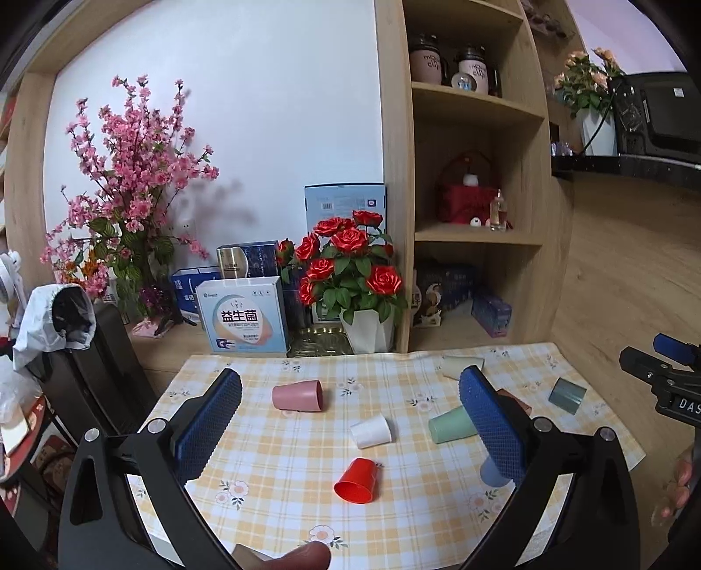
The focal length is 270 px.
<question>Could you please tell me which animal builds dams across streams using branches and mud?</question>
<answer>The beaver</answer>
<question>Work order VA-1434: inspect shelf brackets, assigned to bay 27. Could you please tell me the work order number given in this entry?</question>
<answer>VA-1434</answer>
<question>Figure out the depth difference between pixel (x=313, y=65) and the closer pink cup located at (x=298, y=396)</question>
<answer>By about 19 cm.</answer>
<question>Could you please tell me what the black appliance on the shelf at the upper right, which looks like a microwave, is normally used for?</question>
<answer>A microwave is normally used for heating or cooking food.</answer>
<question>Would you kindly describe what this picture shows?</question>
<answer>Gripper jaws with blue pads reach over a table with a checked cloth and scattered items, with flowers, boxes and wooden shelves behind it.</answer>
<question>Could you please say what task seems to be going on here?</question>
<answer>Grippers seem to be about to pick up or gather the cups lying on the table.</answer>
